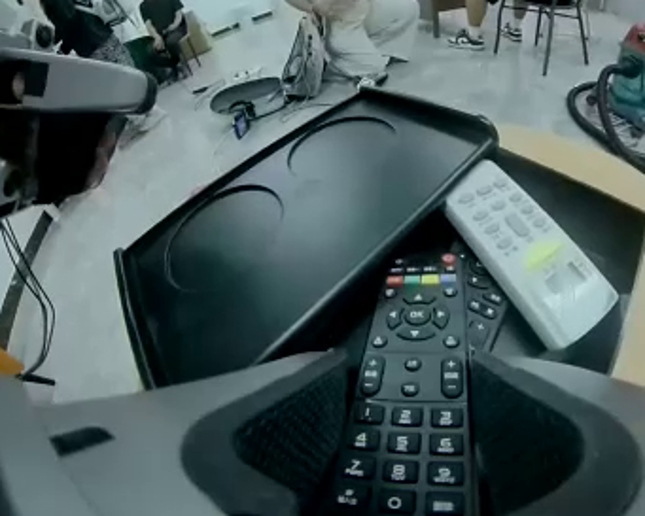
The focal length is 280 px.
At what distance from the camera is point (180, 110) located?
2.15 metres

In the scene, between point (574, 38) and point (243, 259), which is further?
point (574, 38)

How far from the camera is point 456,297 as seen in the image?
13.8cm

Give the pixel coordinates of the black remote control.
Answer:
(409, 412)

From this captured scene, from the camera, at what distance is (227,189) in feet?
0.69

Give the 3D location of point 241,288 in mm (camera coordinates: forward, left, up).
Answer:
(154, 42, -16)

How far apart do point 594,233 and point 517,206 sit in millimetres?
56

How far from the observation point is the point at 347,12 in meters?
1.19

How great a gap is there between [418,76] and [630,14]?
3122 millimetres

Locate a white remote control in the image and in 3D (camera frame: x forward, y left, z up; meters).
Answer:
(532, 254), at (0.124, -0.109, -0.001)

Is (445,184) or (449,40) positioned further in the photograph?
(449,40)

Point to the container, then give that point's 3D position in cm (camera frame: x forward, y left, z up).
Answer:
(269, 235), at (17.0, 3.1, 1.3)

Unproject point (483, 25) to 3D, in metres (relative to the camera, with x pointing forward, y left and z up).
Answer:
(1.346, -1.016, 1.600)

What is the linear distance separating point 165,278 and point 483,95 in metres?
1.43

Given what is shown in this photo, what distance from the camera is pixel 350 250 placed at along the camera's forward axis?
144mm

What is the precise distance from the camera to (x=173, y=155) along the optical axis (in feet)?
5.34

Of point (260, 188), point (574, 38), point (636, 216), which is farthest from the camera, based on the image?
point (574, 38)

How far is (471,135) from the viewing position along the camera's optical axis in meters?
0.16

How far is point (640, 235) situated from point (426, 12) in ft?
7.87

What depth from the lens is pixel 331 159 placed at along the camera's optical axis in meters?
0.19
